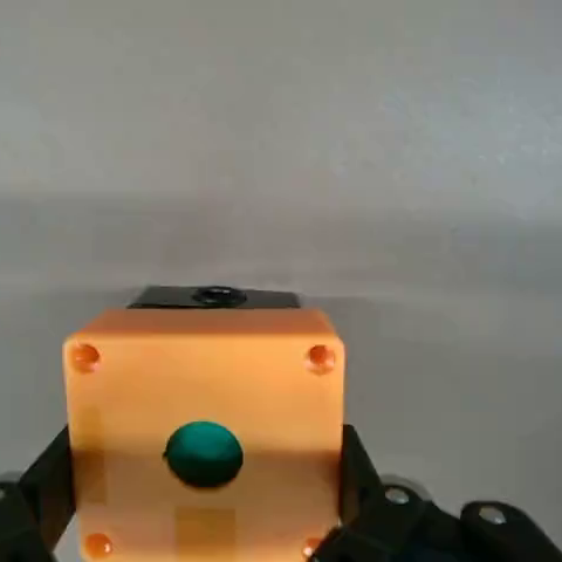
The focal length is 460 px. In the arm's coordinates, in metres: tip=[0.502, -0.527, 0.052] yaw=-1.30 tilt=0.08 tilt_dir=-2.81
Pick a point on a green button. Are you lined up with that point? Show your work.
Green button: pixel (201, 453)
Where the gripper would land: (213, 434)
Gap right in the image ≈ -0.002 m
Gap up in the image ≈ 0.009 m, ignoring height (the point only appears below the landing spot because of the viewpoint)
Image right, in the arm's axes = (cos(yaw), sin(yaw)) = (cos(-1.30), sin(-1.30)) = (0.267, -0.964)
Image up, in the arm's axes = (-sin(yaw), cos(yaw)) = (0.964, 0.267)
Move = gap right × image right + gap up × image up = -0.002 × (0.267, -0.964) + 0.009 × (0.964, 0.267) = (0.008, 0.004) m
Target = tip + move = (0.502, -0.527) + (0.008, 0.004) = (0.510, -0.523) m
Distance to move = √(0.008² + 0.004²) = 0.009 m
Lined up (within 0.02 m)? 0.009 < 0.02, so yes
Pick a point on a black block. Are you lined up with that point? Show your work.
Black block: pixel (213, 297)
Where the gripper would land: (213, 434)
Gap right in the image ≈ -0.002 m
Gap up in the image ≈ 0.039 m
Image right, in the arm's axes = (cos(yaw), sin(yaw)) = (cos(-1.30), sin(-1.30)) = (0.267, -0.964)
Image up, in the arm's axes = (-sin(yaw), cos(yaw)) = (0.964, 0.267)
Move = gap right × image right + gap up × image up = -0.002 × (0.267, -0.964) + 0.039 × (0.964, 0.267) = (0.037, 0.012) m
Target = tip + move = (0.502, -0.527) + (0.037, 0.012) = (0.539, -0.515) m
Distance to move = √(0.037² + 0.012²) = 0.039 m
Lined up (within 0.02 m)? 0.039 ≥ 0.02, so no
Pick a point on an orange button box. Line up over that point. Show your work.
Orange button box: pixel (204, 386)
Where the gripper would land: (213, 434)
Gap right in the image ≈ 0.000 m
Gap up in the image ≈ 0.028 m
Image right, in the arm's axes = (cos(yaw), sin(yaw)) = (cos(-1.30), sin(-1.30)) = (0.267, -0.964)
Image up, in the arm's axes = (-sin(yaw), cos(yaw)) = (0.964, 0.267)
Move = gap right × image right + gap up × image up = 0.000 × (0.267, -0.964) + 0.028 × (0.964, 0.267) = (0.027, 0.007) m
Target = tip + move = (0.502, -0.527) + (0.027, 0.007) = (0.529, -0.520) m
Distance to move = √(0.027² + 0.007²) = 0.028 m
Already lined up (within 0.02 m)? 0.028 ≥ 0.02, so no
